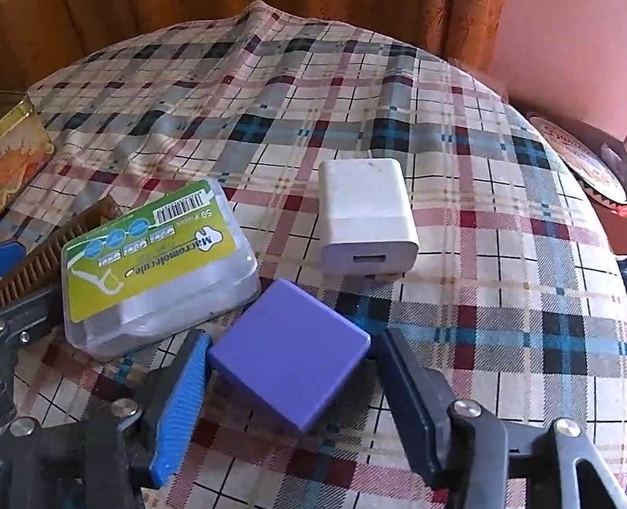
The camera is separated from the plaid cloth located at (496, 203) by 15.3 centimeters.
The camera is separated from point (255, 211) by 16.9 centimeters.
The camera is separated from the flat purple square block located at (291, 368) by 10.6 centimeters.
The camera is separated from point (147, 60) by 28.0 centimeters.
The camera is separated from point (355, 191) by 14.4 centimeters.
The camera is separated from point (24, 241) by 16.9 centimeters.
